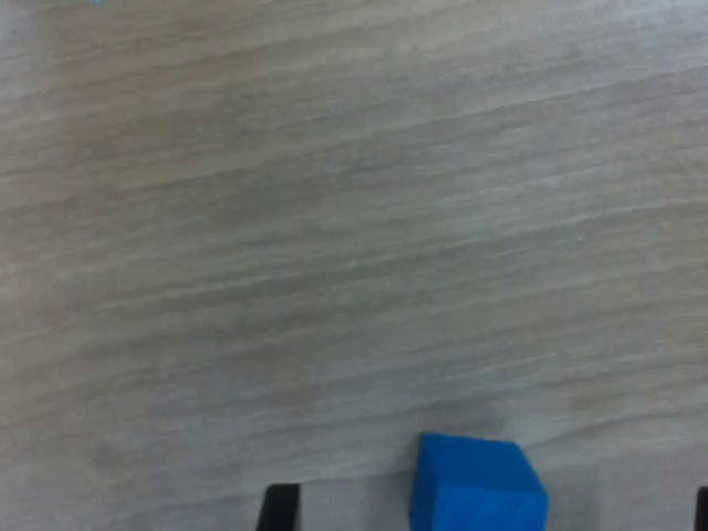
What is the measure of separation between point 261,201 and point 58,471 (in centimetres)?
8.7

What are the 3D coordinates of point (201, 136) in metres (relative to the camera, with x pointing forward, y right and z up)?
(0.155, -0.035, 0.030)

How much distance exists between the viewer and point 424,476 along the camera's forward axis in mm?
165

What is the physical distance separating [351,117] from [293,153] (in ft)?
0.05

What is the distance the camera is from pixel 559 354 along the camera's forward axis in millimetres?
169

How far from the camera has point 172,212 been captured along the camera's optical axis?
159 mm

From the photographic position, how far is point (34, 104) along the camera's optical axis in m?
0.15

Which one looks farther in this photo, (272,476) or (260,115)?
(272,476)

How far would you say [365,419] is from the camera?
17.2cm

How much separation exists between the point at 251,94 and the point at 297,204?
2.7 cm

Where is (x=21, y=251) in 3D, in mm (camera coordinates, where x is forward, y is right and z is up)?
(160, -78, 4)

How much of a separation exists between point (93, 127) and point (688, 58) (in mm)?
135

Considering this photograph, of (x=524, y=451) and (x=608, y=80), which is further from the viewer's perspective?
(x=524, y=451)

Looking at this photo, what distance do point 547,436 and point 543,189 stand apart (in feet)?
0.21

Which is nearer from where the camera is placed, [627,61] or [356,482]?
[627,61]

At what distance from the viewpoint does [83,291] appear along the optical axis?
0.534 feet

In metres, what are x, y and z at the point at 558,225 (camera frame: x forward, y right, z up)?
(0.162, 0.049, 0.010)

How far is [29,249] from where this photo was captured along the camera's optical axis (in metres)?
0.16

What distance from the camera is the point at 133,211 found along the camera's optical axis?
6.24 inches

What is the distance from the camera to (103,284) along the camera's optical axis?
0.16 meters

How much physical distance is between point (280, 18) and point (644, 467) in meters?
0.14
